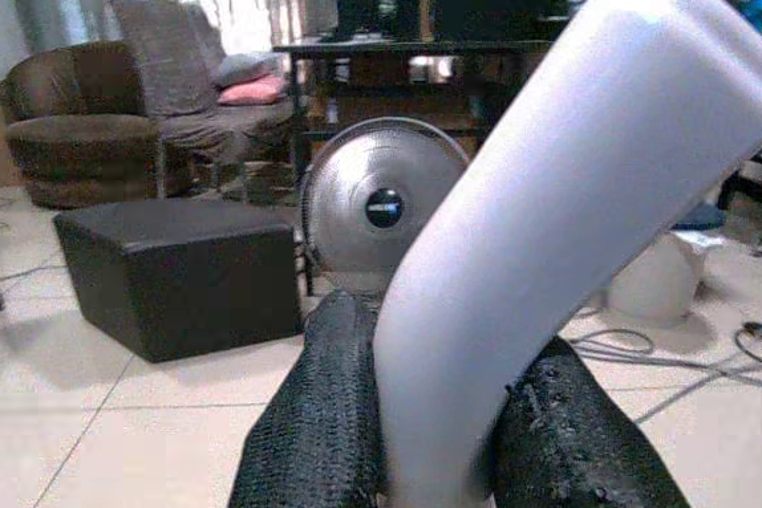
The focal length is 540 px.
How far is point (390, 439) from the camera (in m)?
0.07
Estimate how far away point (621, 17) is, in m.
0.06
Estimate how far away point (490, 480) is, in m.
0.08
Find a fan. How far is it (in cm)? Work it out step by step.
Pixel: (380, 179)
Edge pixels: (320, 269), (418, 120)
Size in pixels = sqrt((418 - 320)^2 + (269 - 120)^2) = 178 px
Real size: about 40.3 cm
Depth = focal length * real size / size in pixels = 540 * 40.3 / 178 = 122.3 cm
